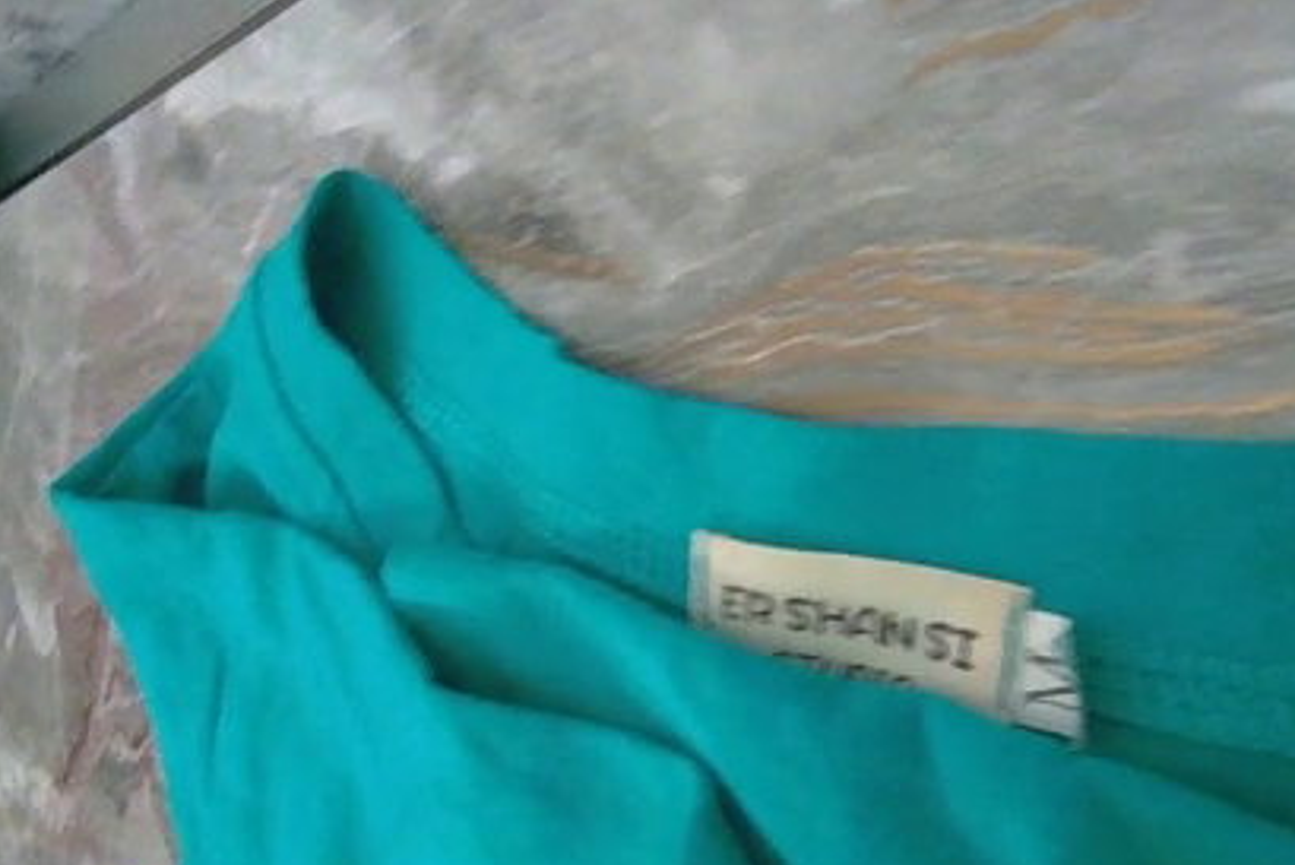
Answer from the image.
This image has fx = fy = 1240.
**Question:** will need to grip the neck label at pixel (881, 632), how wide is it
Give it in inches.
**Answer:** Close to 0.5 inches.

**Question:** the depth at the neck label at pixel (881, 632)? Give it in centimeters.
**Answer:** It's roughly 11.6 centimeters from the lens.

